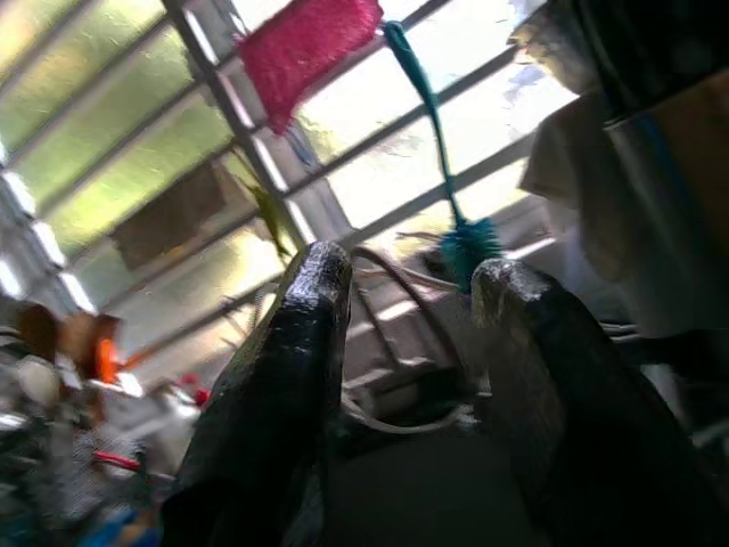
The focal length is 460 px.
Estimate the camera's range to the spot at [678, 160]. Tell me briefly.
30.3 cm from the camera.
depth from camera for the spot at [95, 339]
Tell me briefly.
Roughly 80.5 cm from the viewpoint.
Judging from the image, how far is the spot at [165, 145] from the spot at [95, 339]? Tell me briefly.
Around 37.0 cm, point to point.
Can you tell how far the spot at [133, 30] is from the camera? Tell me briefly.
Somewhere near 72.5 cm.
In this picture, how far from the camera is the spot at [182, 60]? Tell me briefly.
Approximately 70.7 cm.
